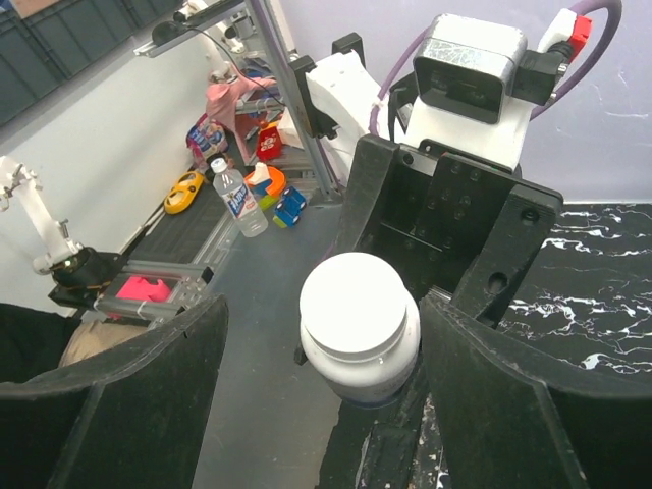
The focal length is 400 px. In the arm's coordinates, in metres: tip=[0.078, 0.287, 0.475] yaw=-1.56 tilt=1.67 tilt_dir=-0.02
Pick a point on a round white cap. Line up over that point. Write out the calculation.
Round white cap: at (351, 301)
Where the gripper would land: (322, 301)
Offset right in the picture ≈ 0.011 m
Offset up in the picture ≈ -0.002 m
Picture right, in the arm's axes = (cos(yaw), sin(yaw)) = (cos(-1.56), sin(-1.56)) = (0.011, -1.000)
Picture up, in the arm's axes = (-sin(yaw), cos(yaw)) = (1.000, 0.011)
Move = offset right × picture right + offset up × picture up = 0.011 × (0.011, -1.000) + (-0.002) × (1.000, 0.011) = (-0.002, -0.011) m
Target = tip + move = (0.078, 0.287) + (-0.002, -0.011) = (0.076, 0.276) m
Distance to move = √((-0.002)² + (-0.011)²) = 0.011 m
Lined up already (within 0.02 m)? 0.011 < 0.02, so yes
